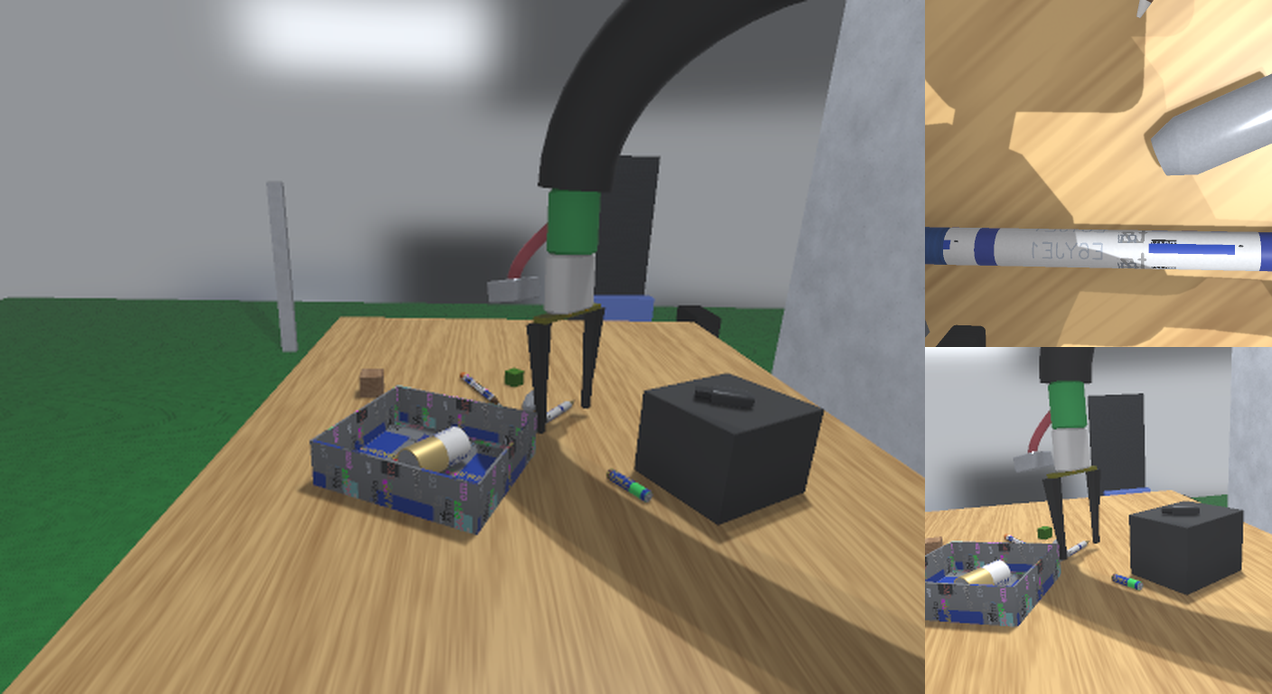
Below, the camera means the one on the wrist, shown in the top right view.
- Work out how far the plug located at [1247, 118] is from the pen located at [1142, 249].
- about 4.2 cm
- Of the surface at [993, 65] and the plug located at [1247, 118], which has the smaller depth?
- the plug located at [1247, 118]
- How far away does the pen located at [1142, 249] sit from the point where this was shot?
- about 12.6 cm
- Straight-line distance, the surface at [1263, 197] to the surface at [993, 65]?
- about 7.9 cm
